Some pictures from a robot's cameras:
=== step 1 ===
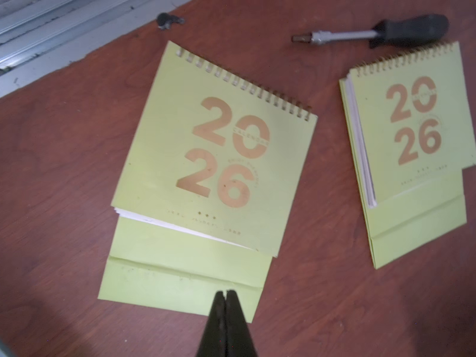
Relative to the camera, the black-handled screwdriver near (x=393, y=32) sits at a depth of 215 millimeters.
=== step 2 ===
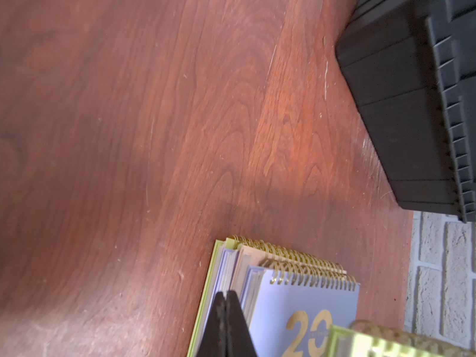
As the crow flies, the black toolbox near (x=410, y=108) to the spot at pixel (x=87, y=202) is 393 millimeters.
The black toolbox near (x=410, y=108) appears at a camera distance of 295 millimeters.
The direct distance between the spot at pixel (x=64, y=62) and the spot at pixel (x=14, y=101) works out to 32 millimeters.
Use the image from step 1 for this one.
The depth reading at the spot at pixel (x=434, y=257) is 284 millimeters.
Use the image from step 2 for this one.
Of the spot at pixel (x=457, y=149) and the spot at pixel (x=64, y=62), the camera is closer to the spot at pixel (x=64, y=62).
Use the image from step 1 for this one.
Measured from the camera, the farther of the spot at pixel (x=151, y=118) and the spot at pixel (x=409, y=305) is the spot at pixel (x=409, y=305).
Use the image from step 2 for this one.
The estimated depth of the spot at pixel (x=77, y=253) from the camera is 110 millimeters.
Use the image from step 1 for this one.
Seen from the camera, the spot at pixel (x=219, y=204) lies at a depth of 175 millimeters.
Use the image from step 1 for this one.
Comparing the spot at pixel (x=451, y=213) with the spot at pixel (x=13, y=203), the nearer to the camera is the spot at pixel (x=13, y=203).
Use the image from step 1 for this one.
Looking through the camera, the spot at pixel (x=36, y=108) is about 152 millimeters away.
